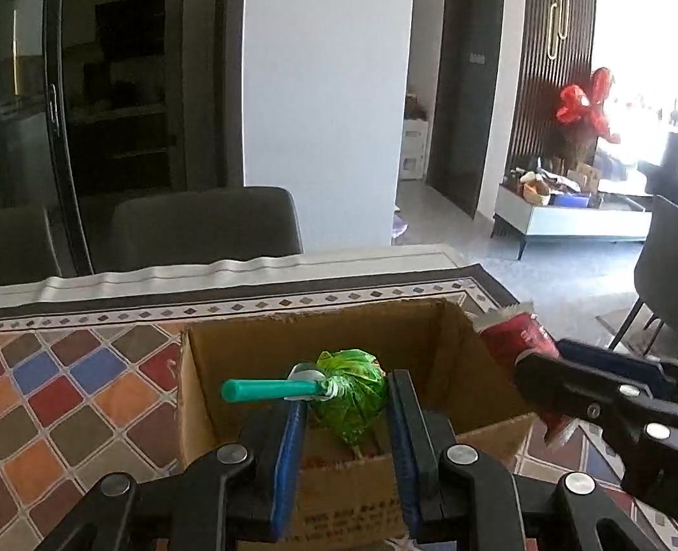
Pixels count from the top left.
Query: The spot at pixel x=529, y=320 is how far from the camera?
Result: 0.14 metres
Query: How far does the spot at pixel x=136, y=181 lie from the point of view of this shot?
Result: 2.89 metres
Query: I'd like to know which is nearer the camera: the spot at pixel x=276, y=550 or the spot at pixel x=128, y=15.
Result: The spot at pixel x=276, y=550
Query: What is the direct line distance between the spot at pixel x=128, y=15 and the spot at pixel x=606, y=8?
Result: 3.72 metres
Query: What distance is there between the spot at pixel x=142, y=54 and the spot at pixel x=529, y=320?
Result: 3.56 metres
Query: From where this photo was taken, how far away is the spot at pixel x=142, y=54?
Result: 2.62 metres
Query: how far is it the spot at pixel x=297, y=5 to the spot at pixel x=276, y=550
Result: 1.39 metres
